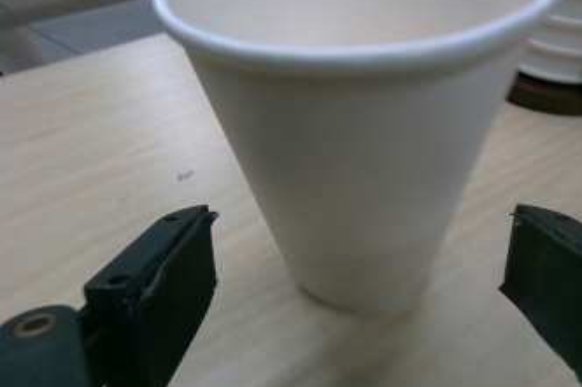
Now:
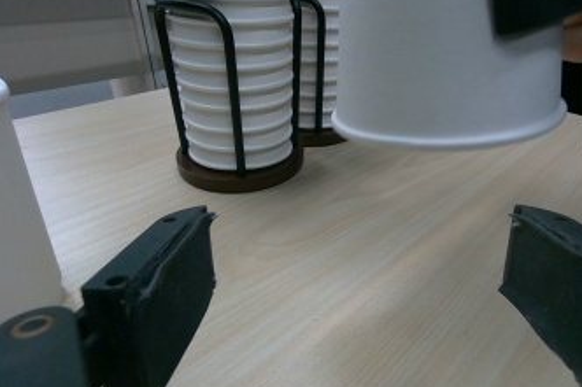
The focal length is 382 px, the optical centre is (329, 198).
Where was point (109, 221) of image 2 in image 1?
hidden
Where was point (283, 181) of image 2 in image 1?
out of view
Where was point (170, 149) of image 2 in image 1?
hidden
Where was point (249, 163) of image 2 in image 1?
out of view
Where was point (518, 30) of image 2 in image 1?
out of view
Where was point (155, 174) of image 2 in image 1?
hidden
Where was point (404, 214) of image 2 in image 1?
out of view
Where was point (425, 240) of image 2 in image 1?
out of view
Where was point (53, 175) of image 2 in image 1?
hidden
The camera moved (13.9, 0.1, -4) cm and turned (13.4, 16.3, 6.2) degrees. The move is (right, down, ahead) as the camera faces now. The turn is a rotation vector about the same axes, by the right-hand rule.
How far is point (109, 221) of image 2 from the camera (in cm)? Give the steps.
Match in image 1: hidden, so can't triangulate
Depth ≈ 25.5 cm
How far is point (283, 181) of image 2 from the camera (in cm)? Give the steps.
Match in image 1: out of view, so can't triangulate
Depth ≈ 30.5 cm
